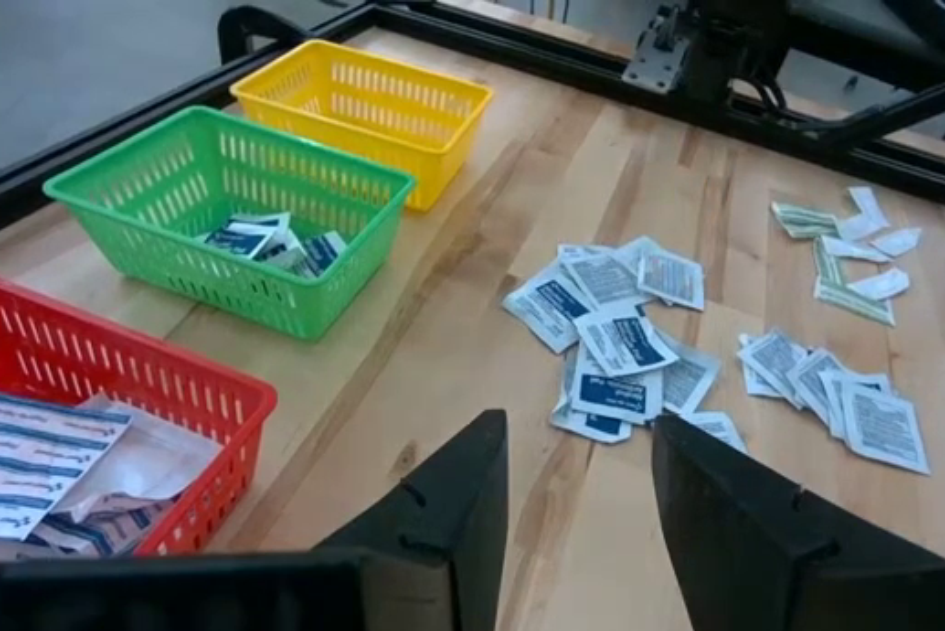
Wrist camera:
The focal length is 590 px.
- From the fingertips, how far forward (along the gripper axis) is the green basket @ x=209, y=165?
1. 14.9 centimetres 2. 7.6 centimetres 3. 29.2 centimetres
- 3. 29.2 centimetres
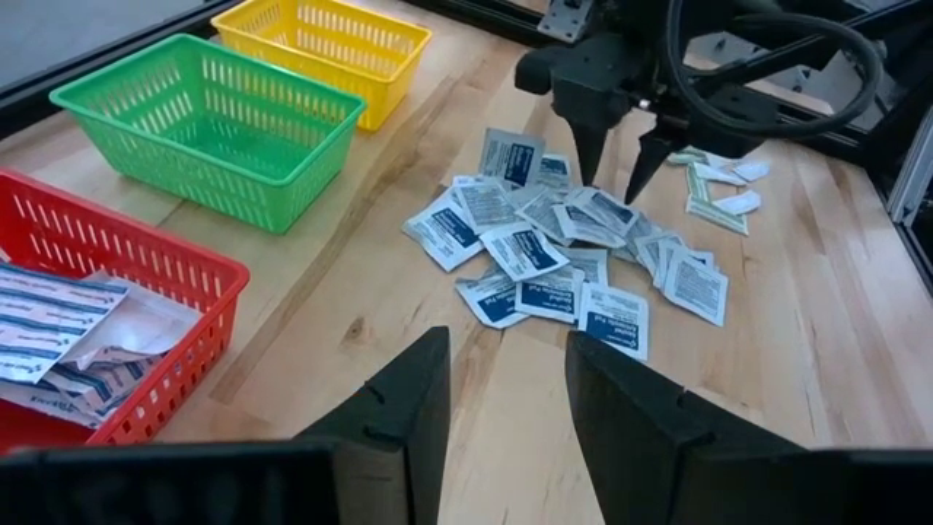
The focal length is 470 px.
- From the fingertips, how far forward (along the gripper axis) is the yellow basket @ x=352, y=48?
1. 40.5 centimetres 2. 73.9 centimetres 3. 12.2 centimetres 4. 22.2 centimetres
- 1. 40.5 centimetres
